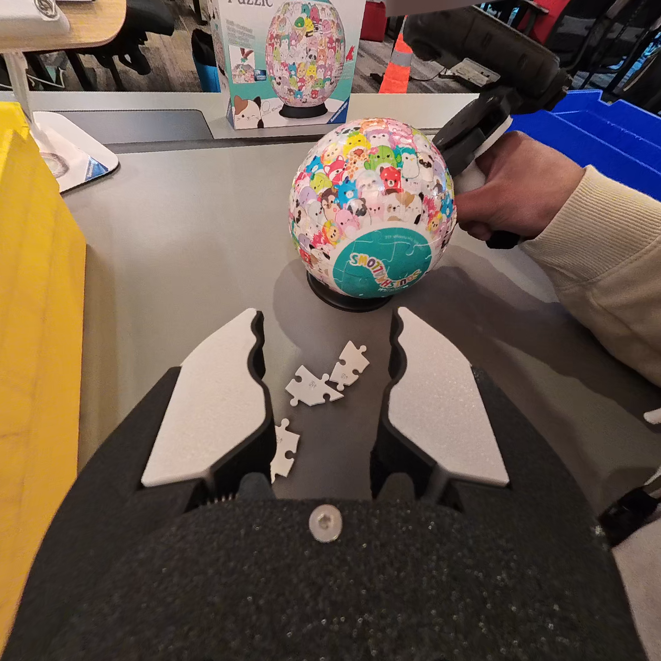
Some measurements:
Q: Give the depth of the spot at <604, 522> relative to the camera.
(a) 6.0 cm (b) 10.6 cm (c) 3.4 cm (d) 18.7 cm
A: d
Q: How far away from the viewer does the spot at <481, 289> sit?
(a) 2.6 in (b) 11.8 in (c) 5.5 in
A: b
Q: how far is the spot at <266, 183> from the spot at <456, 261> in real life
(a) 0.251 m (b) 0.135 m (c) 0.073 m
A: a
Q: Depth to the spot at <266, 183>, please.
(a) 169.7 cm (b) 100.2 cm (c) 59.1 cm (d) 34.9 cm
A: d
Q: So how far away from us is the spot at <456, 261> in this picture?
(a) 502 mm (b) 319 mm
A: b
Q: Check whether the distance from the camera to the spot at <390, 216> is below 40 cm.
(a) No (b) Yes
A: b
